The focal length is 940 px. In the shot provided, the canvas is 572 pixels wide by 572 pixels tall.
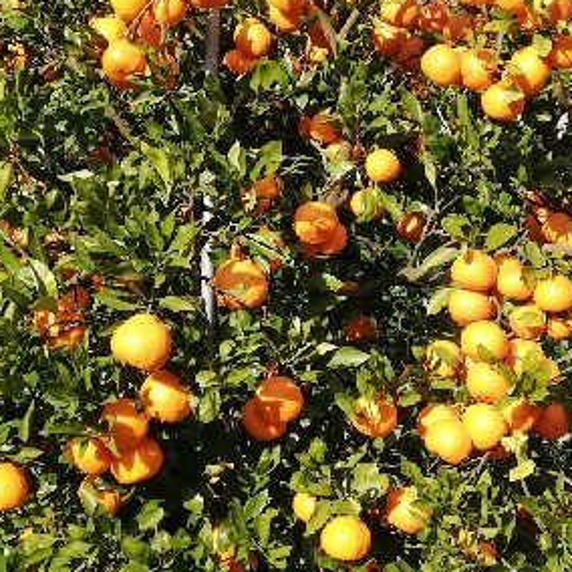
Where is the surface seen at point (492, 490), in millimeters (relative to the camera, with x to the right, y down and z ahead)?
(461, 455, 2114)

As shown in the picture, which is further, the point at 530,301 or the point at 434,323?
the point at 434,323

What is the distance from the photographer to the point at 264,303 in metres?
2.07

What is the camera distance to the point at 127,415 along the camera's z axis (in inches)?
71.9

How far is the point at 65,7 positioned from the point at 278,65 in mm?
592

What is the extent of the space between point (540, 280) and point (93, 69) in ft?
3.55

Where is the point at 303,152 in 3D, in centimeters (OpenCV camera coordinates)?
(4, -34, 236)

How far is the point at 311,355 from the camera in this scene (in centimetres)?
203

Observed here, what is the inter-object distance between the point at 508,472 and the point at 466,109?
0.81 meters

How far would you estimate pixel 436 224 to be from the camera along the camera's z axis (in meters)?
2.32

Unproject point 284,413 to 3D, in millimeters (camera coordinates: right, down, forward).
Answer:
(-2, 267, 1989)

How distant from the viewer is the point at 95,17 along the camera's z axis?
2.39m

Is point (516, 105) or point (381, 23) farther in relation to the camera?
point (381, 23)

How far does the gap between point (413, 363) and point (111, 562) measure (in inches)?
34.0

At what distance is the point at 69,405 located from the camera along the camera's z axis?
180 cm

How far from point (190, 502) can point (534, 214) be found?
1037 mm

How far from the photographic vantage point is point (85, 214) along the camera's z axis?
1.76m

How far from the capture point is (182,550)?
1991mm

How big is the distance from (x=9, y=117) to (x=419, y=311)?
1690 millimetres

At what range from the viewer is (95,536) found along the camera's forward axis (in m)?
1.93

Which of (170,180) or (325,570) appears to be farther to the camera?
(325,570)
